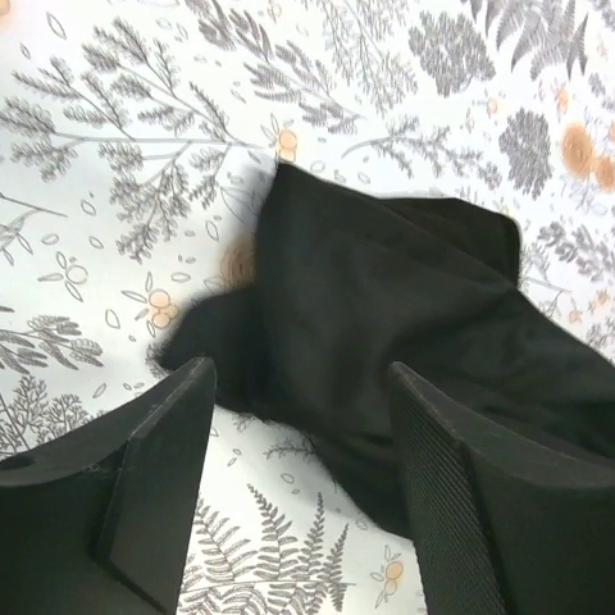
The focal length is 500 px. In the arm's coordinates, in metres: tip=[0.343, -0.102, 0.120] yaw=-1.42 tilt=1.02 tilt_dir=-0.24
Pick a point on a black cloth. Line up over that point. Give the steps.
Black cloth: at (369, 282)
Where the gripper would land: (187, 356)
Offset right in the picture ≈ 0.089 m
Offset up in the picture ≈ 0.037 m
Picture right, in the arm's axes = (cos(yaw), sin(yaw)) = (cos(-1.42), sin(-1.42)) = (0.150, -0.989)
Picture up, in the arm's axes = (-sin(yaw), cos(yaw)) = (0.989, 0.150)
Move = offset right × picture right + offset up × picture up = 0.089 × (0.150, -0.989) + 0.037 × (0.989, 0.150) = (0.050, -0.082) m
Goal = tip + move = (0.343, -0.102) + (0.050, -0.082) = (0.393, -0.184) m
Length of the move = √(0.050² + (-0.082)²) = 0.096 m
Lined up already (within 0.02 m)? 0.096 ≥ 0.02, so no
